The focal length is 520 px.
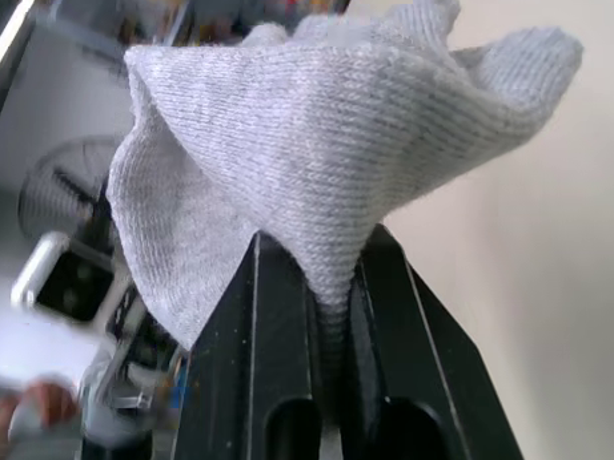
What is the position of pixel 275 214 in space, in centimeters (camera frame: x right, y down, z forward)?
(-0.4, -0.2, 7.0)

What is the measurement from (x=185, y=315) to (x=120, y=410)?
30.5cm

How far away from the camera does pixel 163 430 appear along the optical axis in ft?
1.313

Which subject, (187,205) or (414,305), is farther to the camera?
(187,205)

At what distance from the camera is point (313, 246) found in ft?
0.219

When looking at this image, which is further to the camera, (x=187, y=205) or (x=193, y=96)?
(x=187, y=205)

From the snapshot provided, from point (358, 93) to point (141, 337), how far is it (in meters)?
0.326

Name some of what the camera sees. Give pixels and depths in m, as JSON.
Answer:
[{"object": "socks", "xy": [324, 161], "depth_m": 0.064}]

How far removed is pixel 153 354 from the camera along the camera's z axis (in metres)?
0.364

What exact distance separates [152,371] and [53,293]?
0.287 ft

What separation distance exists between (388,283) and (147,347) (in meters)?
0.325

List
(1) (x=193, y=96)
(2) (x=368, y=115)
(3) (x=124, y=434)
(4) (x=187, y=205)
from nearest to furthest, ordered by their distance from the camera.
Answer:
(2) (x=368, y=115), (1) (x=193, y=96), (4) (x=187, y=205), (3) (x=124, y=434)

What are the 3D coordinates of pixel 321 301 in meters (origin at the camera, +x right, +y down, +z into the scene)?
(0.002, 0.009, 0.067)

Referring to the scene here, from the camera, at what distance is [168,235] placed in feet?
0.386

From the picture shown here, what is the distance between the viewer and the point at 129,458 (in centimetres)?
39.3

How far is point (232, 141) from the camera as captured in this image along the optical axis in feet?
0.252

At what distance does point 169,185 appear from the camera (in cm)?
11.8

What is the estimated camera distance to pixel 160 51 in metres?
0.095
